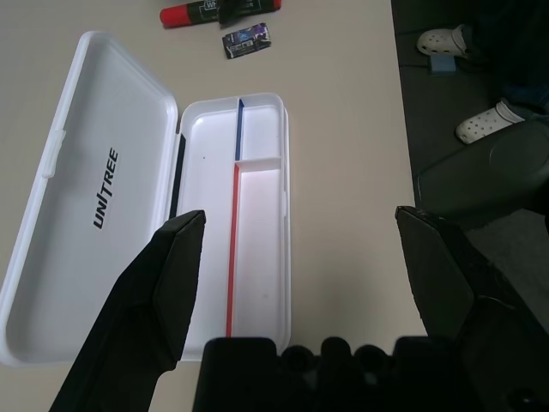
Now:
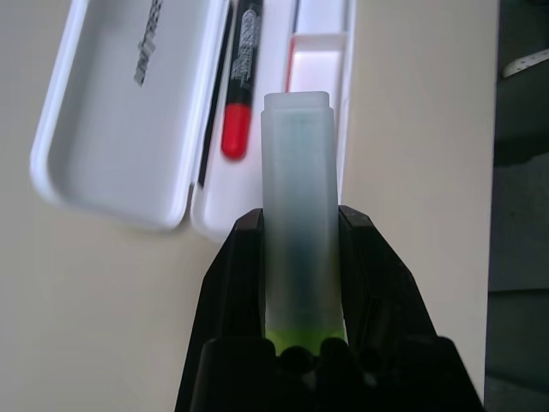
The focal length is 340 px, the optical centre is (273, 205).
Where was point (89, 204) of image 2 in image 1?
[50, 354]
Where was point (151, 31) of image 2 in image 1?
[107, 181]
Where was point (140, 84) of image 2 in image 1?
[99, 228]
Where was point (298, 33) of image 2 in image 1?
[240, 160]
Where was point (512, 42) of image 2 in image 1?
[456, 108]
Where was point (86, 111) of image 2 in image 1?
[46, 269]
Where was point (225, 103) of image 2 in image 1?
hidden
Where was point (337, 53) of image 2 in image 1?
[276, 170]
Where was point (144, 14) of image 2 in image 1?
[101, 169]
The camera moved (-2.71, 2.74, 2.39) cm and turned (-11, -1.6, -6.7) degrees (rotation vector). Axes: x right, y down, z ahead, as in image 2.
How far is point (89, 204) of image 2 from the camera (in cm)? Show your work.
Same point in image 1: (50, 354)
Lens distortion: small
Without the rotation = (50, 354) rotated by (11, 1.6, 6.7) degrees = (64, 256)
Shift in y = 256 - 204 = 52 px
Pixels from centre = 256 - 205 = 51 px
Depth = (focal length × move down - pixels from centre × move ahead) / shift = (340 × 2.74 - 51 × 2.39) / 52 = (931.6 - 121.89) / 52 = 809.71 / 52 = 15.6 cm
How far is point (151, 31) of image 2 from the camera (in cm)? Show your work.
Same point in image 1: (107, 181)
Lens distortion: small
Without the rotation = (107, 181) rotated by (11, 1.6, 6.7) degrees = (120, 95)
Shift in y = 95 - 31 = 64 px
Pixels from centre = 95 - 205 = -110 px
Depth = (focal length × move down - pixels from centre × move ahead) / shift = (340 × 2.74 - (-110) × 2.39) / 64 = (931.6 - (-262.9)) / 64 = 1194.5 / 64 = 18.7 cm
